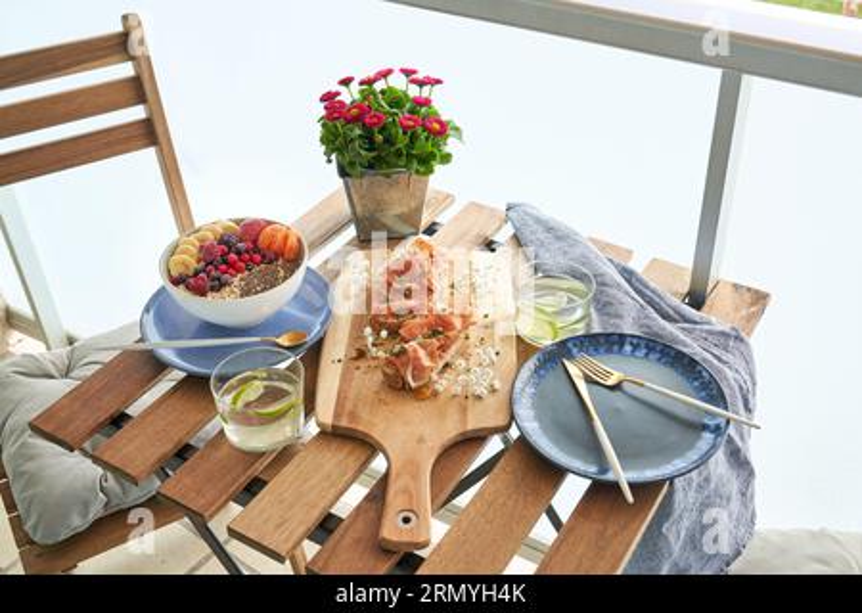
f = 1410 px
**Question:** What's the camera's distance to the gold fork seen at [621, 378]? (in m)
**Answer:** 1.673 meters.

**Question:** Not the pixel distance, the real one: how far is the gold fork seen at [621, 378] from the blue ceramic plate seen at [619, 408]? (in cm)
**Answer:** About 4.5 centimeters apart.

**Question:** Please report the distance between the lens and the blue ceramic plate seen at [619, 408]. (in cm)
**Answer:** Maybe 164.5 centimeters.

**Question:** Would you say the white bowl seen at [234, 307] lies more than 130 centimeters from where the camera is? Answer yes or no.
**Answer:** Yes

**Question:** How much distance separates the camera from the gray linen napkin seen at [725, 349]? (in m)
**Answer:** 1.787 meters from the camera.

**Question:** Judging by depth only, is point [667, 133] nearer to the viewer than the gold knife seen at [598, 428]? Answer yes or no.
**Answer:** No

